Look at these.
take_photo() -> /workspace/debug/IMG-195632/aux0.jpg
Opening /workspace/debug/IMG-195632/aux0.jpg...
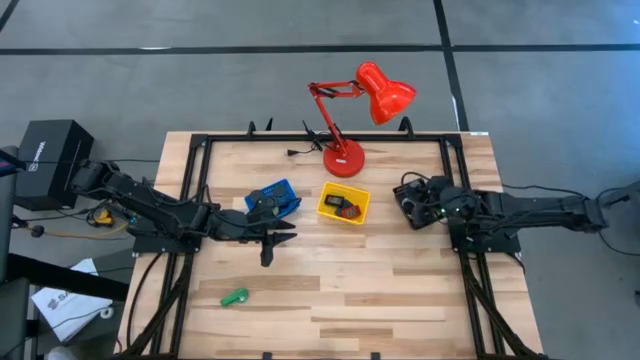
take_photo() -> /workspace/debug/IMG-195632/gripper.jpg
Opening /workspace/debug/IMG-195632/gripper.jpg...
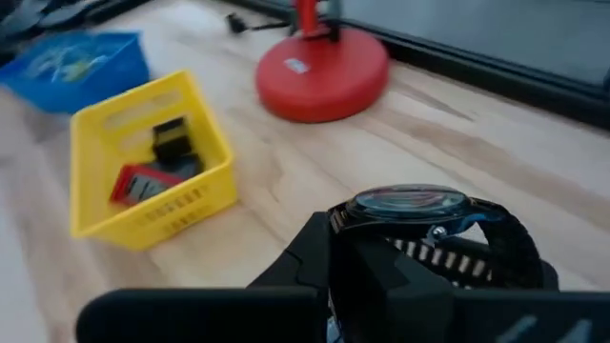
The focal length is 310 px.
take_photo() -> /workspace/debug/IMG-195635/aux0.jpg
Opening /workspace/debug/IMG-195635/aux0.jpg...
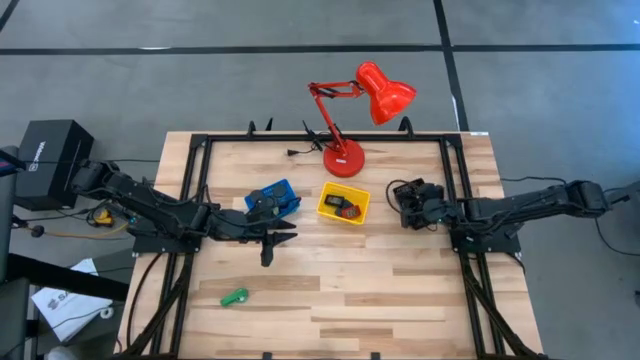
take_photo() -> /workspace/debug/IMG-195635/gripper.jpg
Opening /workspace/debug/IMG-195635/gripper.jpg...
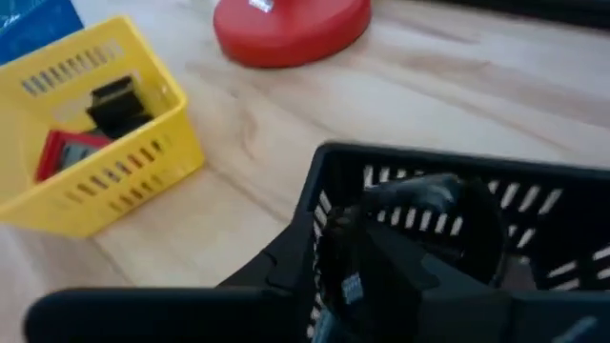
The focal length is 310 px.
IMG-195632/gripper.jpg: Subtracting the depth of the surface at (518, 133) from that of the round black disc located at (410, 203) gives -16.9 cm.
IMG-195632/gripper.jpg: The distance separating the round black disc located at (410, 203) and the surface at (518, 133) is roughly 23.1 cm.
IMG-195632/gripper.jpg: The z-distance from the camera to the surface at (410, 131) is 28.4 cm.
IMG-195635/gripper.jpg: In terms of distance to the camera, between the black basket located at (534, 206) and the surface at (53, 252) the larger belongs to the surface at (53, 252).
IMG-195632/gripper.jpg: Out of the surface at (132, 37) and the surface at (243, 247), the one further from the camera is the surface at (132, 37).
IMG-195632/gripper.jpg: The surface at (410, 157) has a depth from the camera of 26.5 cm.
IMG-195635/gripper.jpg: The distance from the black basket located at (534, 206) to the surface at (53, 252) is 26.3 cm.
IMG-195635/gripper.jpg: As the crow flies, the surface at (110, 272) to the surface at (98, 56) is 17.6 cm.
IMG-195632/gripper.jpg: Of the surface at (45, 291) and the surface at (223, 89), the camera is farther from the surface at (223, 89).
